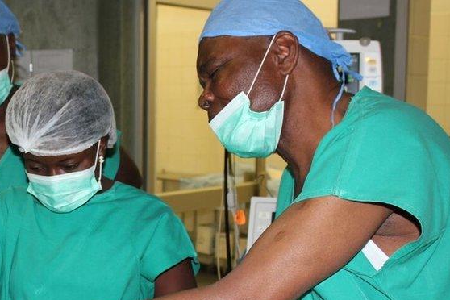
Taking depth into account, what's the distance between the disposable hair net at (60, 114) and the woman wearing hair net at (50, 226)? 23 centimeters
Taking depth into account, what's the distance between the spot at pixel (394, 218) and the green surgical mask at (249, 122)? 30 centimeters
Taking depth into account, what's the distance between the spot at pixel (301, 19) and the spot at pixel (379, 155)? 30 centimeters
What depth would a depth sensor at the camera report for the spot at pixel (394, 218)? 167 centimeters
